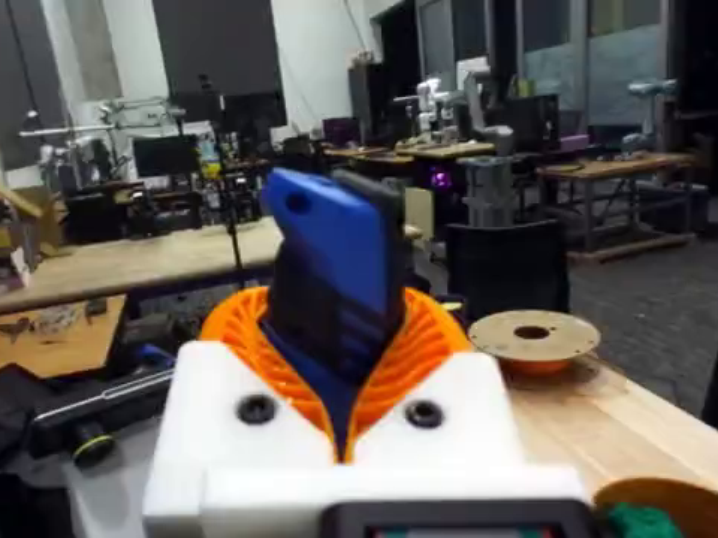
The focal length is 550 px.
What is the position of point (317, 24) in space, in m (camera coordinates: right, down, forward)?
(-0.477, -2.808, 6.208)

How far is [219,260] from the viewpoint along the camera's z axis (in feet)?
6.73

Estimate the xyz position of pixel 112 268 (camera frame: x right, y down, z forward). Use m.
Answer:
(-0.964, -0.003, 2.089)

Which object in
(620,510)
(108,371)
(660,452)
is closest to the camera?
(620,510)

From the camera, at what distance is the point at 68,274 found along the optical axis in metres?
2.08

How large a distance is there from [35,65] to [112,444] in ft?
16.41

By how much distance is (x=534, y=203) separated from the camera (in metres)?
4.88

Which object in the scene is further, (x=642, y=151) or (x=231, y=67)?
(x=231, y=67)

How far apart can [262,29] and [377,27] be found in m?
1.42

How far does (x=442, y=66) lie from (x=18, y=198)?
4671 millimetres

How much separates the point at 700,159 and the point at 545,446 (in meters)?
5.56

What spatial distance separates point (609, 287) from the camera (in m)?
3.76

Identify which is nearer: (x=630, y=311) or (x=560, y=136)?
(x=630, y=311)

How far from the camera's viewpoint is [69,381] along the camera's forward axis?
1217mm

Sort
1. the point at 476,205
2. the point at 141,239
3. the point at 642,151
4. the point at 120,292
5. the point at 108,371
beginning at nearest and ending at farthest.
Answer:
the point at 108,371
the point at 120,292
the point at 141,239
the point at 476,205
the point at 642,151

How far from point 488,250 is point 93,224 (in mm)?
2145

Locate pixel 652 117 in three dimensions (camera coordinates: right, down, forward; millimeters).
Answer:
(2521, -1311, 4839)

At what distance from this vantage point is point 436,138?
5.08 metres

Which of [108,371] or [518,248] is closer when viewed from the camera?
[108,371]

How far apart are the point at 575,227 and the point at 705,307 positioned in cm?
145.8

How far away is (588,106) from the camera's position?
5.54 metres

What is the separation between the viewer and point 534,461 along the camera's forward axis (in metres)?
0.67

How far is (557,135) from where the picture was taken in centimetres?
464.6
